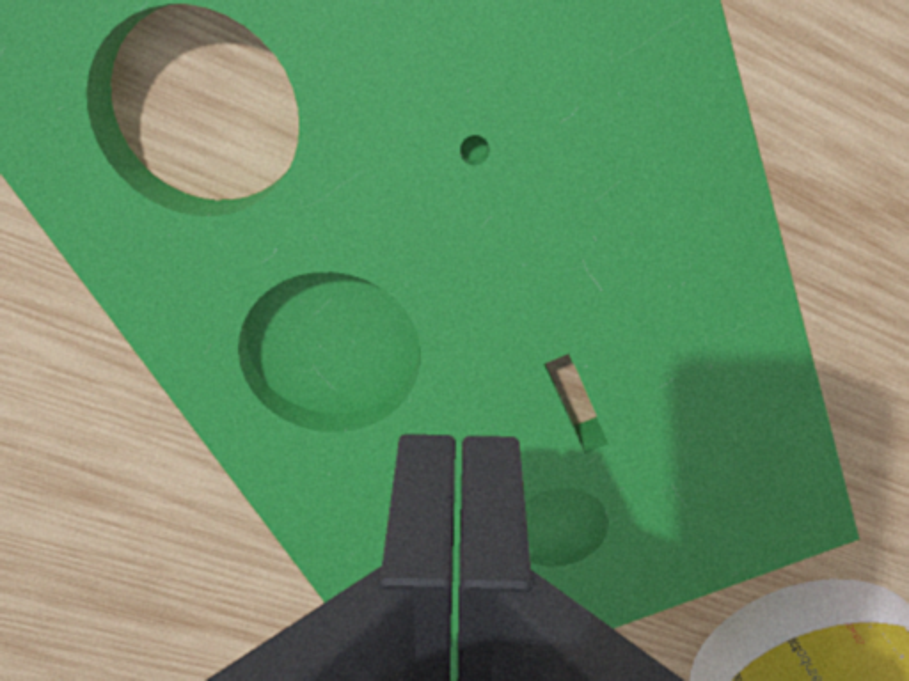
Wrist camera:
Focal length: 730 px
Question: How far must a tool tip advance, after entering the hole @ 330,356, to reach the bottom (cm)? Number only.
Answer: 0.8

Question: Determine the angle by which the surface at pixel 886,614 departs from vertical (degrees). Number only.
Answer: 1

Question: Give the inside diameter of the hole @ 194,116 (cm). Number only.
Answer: 3.6

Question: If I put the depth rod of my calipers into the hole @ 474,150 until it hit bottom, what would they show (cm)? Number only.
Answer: 0.5

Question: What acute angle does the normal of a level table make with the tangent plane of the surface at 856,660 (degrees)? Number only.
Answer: 0

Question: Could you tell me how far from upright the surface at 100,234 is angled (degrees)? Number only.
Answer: 90

